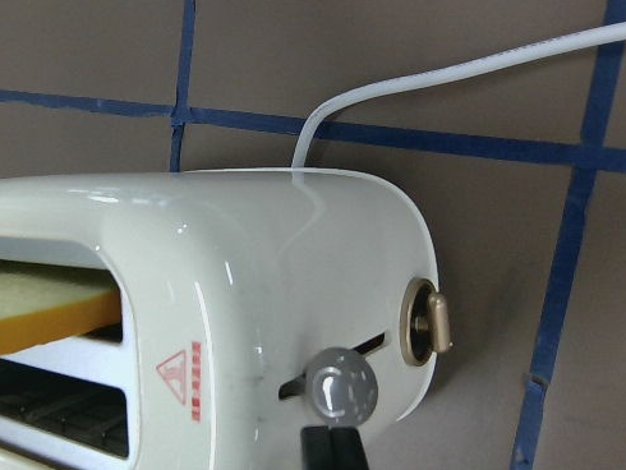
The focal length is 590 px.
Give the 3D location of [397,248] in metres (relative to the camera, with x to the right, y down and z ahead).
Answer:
(0.036, 0.006, 0.256)

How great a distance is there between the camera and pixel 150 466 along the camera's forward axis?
19.1 centimetres

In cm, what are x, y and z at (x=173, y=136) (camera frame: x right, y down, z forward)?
(-9.2, -6.5, 38.7)

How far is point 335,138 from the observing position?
0.326m

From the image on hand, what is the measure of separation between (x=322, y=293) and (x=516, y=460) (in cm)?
15.9

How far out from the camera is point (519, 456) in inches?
11.39

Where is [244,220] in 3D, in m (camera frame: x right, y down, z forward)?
(-0.022, -0.005, 0.188)

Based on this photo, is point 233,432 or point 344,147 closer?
point 233,432

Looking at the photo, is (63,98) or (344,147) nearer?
(344,147)

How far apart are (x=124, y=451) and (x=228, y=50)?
24.3cm

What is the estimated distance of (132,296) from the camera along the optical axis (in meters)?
0.186

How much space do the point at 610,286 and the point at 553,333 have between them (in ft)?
0.107

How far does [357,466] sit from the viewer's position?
0.134 m

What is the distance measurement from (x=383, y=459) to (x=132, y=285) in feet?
0.666

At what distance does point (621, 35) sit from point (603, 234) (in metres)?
0.083

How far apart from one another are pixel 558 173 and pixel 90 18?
332 millimetres

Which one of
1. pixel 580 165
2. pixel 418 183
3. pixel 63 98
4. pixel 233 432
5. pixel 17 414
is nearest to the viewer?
pixel 233 432

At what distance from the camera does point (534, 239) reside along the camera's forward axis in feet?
0.911

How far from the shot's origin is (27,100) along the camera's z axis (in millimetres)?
463

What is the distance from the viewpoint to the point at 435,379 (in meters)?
0.308

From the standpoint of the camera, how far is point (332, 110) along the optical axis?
0.318 metres

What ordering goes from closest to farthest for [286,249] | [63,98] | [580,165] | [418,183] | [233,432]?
[233,432] → [286,249] → [580,165] → [418,183] → [63,98]

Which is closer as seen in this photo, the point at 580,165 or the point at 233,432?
the point at 233,432
